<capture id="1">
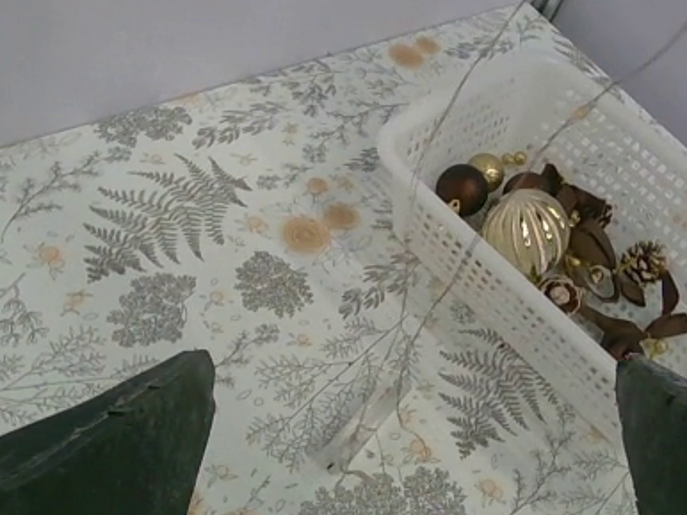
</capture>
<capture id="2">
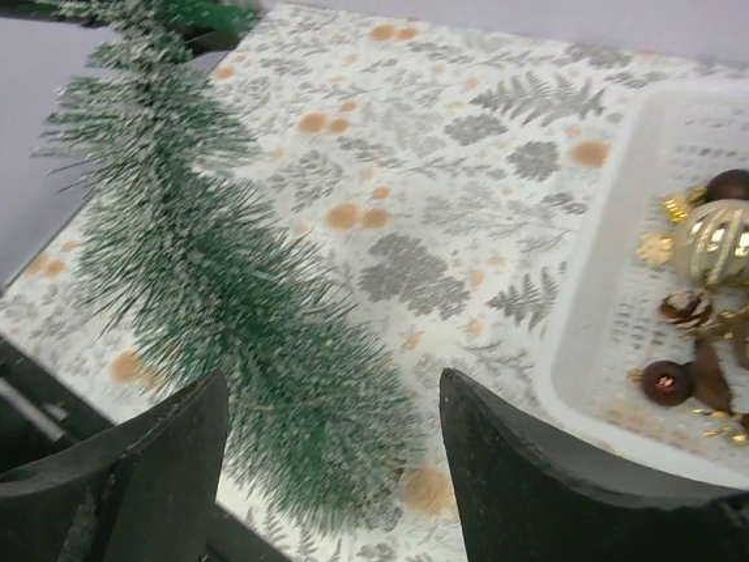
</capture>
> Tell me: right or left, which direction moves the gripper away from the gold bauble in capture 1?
left
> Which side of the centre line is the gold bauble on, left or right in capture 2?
right
